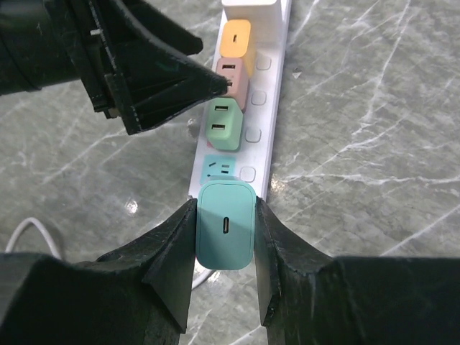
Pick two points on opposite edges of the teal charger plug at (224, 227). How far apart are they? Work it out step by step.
Actual span ~ 4.2 cm
Endpoints: (223, 270), (227, 180)
Span in pixels = sqrt((227 - 223)**2 + (270 - 180)**2) = 90 px
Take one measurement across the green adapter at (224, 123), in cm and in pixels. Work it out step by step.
Actual span ~ 5.0 cm
Endpoints: (220, 150), (228, 98)
Span in pixels = sqrt((228 - 220)**2 + (150 - 98)**2) = 53 px
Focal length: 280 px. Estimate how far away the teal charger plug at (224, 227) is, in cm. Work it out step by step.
Distance from the camera = focal length * actual span / span in pixels = 280 * 4.2 / 90 = 13.1 cm
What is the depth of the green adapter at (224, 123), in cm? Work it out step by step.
Distance from the camera = focal length * actual span / span in pixels = 280 * 5.0 / 53 = 26.4 cm
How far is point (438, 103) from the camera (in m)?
0.29
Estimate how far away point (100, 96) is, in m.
0.20
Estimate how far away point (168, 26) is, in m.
0.25
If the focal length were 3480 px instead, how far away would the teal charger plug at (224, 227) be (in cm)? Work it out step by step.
Distance from the camera = focal length * actual span / span in pixels = 3480 * 4.2 / 90 = 162.4 cm
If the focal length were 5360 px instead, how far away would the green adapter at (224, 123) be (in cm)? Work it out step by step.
Distance from the camera = focal length * actual span / span in pixels = 5360 * 5.0 / 53 = 505.7 cm
